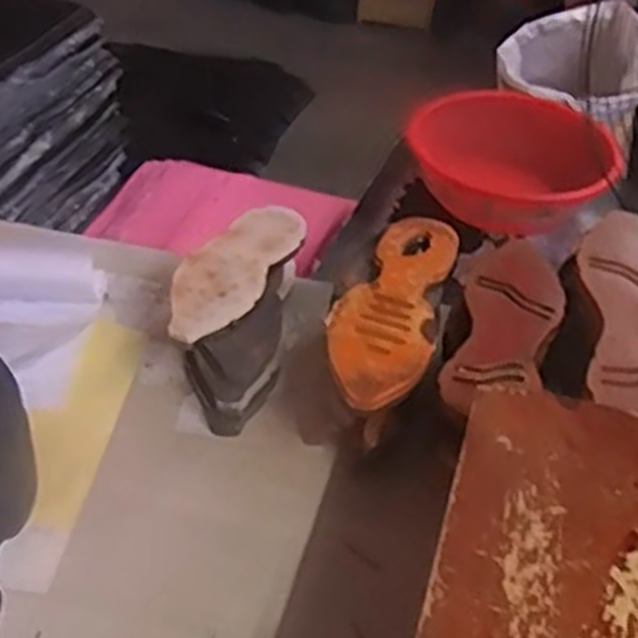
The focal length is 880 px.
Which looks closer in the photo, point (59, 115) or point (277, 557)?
point (277, 557)

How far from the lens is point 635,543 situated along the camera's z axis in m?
0.618

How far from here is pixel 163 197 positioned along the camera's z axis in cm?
204.7

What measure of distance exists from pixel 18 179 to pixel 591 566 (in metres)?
1.478

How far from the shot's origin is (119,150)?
2135 mm

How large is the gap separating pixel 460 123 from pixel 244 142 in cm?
75.3

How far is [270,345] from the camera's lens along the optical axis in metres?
0.917

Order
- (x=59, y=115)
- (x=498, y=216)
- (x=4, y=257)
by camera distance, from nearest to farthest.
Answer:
1. (x=4, y=257)
2. (x=498, y=216)
3. (x=59, y=115)

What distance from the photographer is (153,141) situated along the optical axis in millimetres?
2242

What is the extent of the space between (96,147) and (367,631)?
152.8 centimetres

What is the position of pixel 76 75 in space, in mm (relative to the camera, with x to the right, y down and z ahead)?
(-521, -524, 1875)

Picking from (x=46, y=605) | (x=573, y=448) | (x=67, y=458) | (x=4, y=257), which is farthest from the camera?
(x=4, y=257)

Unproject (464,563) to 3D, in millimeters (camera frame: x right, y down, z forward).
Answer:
(98, 165, 600)

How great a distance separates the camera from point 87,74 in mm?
1913

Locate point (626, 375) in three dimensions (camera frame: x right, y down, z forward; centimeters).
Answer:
(27.6, 5.0, 80.7)

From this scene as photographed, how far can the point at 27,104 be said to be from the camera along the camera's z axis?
1733 millimetres

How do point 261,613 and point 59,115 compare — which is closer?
point 261,613

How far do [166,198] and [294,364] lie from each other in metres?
1.139

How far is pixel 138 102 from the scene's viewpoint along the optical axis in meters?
2.326

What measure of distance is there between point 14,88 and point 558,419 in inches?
53.45

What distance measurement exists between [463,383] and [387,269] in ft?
0.582

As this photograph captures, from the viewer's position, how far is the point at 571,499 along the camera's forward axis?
641 mm
